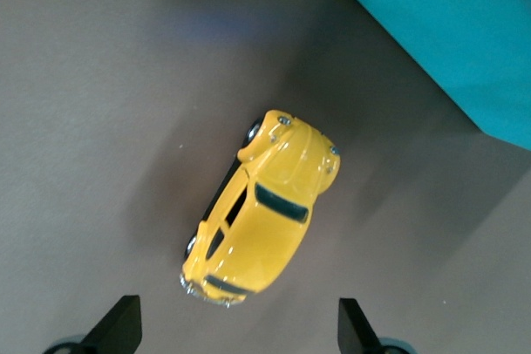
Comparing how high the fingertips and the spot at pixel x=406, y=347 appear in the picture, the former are higher.
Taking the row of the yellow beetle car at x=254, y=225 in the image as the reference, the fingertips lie below it.
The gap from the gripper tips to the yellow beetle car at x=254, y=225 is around 4.2 cm.
